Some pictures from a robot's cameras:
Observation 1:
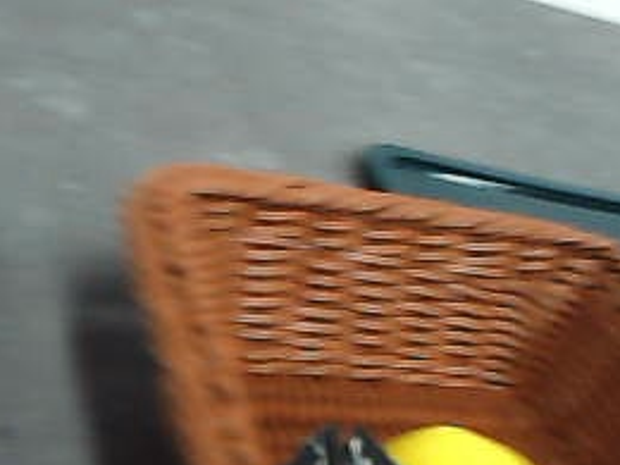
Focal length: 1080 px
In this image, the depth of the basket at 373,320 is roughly 35.3 centimetres.
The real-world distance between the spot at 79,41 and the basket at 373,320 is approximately 24.3 centimetres.
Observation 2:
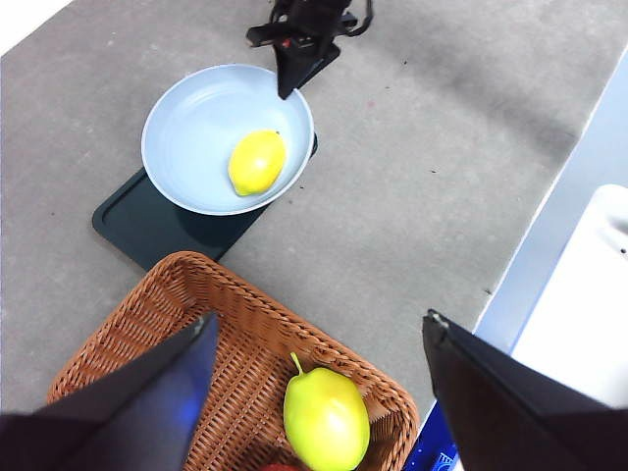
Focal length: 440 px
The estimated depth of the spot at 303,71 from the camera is 53.5 centimetres.
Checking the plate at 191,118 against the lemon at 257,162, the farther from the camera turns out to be the plate.
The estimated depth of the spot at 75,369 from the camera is 41.3 centimetres.
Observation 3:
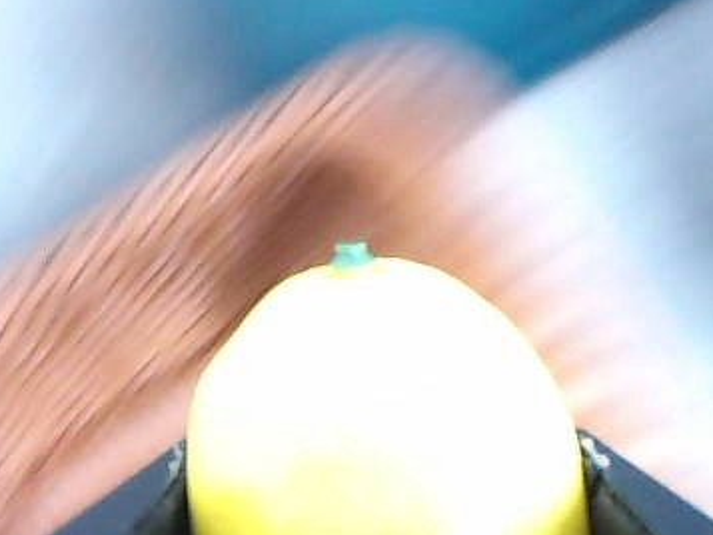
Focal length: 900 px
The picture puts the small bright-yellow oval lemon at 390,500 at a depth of 9.6 centimetres.
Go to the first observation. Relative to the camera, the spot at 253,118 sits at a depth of 52.1 centimetres.
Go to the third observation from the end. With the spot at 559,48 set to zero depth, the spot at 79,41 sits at -30.1 centimetres.
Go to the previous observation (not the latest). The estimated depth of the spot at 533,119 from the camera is 59.1 centimetres.
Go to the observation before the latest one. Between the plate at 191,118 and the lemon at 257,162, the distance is 15.2 centimetres.
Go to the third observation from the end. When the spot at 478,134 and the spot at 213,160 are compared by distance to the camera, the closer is the spot at 213,160.
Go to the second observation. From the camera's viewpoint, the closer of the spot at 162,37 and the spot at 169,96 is the spot at 169,96.
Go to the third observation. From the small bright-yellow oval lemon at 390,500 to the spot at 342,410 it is 1.1 centimetres.
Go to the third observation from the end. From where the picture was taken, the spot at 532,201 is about 55.5 centimetres away.
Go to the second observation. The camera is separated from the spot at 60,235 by 55.2 centimetres.
